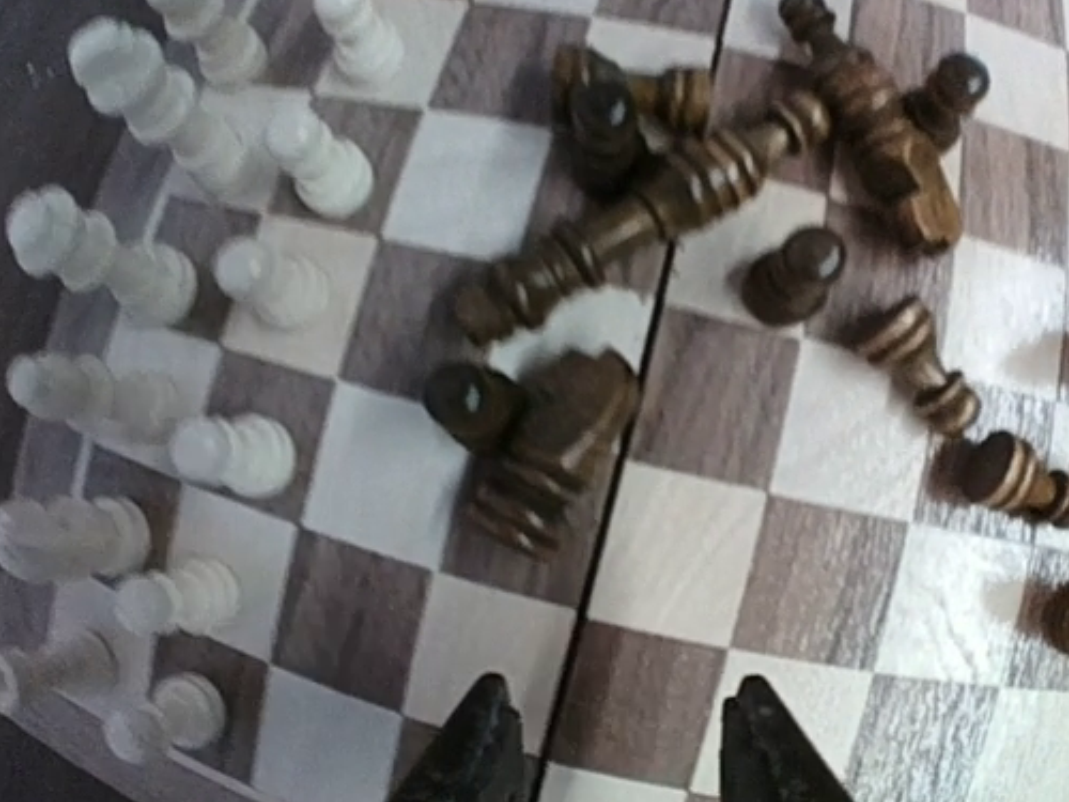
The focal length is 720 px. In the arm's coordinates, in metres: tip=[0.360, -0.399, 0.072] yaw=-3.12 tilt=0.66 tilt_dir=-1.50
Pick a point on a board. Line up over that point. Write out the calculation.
Board: at (777, 533)
Where the gripper would land: (629, 661)
Offset right in the image ≈ 0.028 m
Offset up in the image ≈ 0.024 m
Image right, in the arm's axes = (cos(yaw), sin(yaw)) = (cos(-3.12), sin(-3.12)) = (-1.000, -0.022)
Image up, in the arm's axes = (-sin(yaw), cos(yaw)) = (0.022, -1.000)
Move = offset right × image right + offset up × image up = 0.028 × (-1.000, -0.022) + 0.024 × (0.022, -1.000) = (-0.027, -0.025) m
New position = tip + move = (0.360, -0.399) + (-0.027, -0.025) = (0.333, -0.424) m
Length of the move = √((-0.027)² + (-0.025)²) = 0.037 m
Lined up to begin with (within 0.02 m)? 0.037 ≥ 0.02, so no
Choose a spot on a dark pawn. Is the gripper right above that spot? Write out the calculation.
Dark pawn: at (787, 283)
Where the gripper would land: (629, 661)
Offset right in the image ≈ 0.026 m
Offset up in the image ≈ 0.065 m
Image right, in the arm's axes = (cos(yaw), sin(yaw)) = (cos(-3.12), sin(-3.12)) = (-1.000, -0.022)
Image up, in the arm's axes = (-sin(yaw), cos(yaw)) = (0.022, -1.000)
Move = offset right × image right + offset up × image up = 0.026 × (-1.000, -0.022) + 0.065 × (0.022, -1.000) = (-0.025, -0.066) m
New position = tip + move = (0.360, -0.399) + (-0.025, -0.066) = (0.335, -0.465) m
Length of the move = √((-0.025)² + (-0.066)²) = 0.071 m
Lined up (within 0.02 m)? 0.071 ≥ 0.02, so no
